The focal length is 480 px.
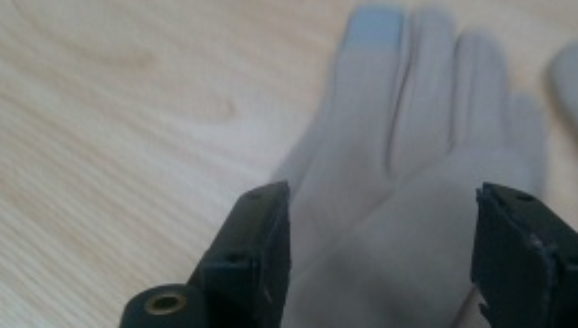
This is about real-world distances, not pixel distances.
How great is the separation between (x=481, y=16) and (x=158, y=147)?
13.4 cm

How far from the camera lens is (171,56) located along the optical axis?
0.621 ft

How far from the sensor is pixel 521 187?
0.142 meters

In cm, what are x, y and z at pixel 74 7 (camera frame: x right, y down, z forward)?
(-8.6, -6.2, 20.8)

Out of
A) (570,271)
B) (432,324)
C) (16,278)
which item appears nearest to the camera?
(570,271)

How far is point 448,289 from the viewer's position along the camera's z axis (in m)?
0.117

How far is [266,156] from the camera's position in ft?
0.527

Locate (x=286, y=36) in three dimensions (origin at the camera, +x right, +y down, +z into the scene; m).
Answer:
(0.000, -0.049, 0.191)

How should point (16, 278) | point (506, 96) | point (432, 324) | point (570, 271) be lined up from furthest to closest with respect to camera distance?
point (506, 96)
point (16, 278)
point (432, 324)
point (570, 271)

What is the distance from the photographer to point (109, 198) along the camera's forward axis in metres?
0.156

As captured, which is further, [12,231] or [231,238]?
[12,231]

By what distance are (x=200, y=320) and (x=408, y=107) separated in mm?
123

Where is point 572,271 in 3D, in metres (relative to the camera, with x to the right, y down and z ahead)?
(0.040, 0.015, 0.063)

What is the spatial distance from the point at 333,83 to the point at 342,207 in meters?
0.055

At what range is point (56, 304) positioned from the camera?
13.8cm

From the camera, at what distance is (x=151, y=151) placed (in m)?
0.165

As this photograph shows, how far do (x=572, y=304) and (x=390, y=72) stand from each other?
125mm

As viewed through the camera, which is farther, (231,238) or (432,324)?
(432,324)

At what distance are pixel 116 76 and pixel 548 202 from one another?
15.6 centimetres

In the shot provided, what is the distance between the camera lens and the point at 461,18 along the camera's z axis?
0.191 meters

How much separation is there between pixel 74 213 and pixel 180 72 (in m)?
0.063

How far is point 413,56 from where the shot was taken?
18.2cm

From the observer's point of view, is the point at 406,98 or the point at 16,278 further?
the point at 406,98
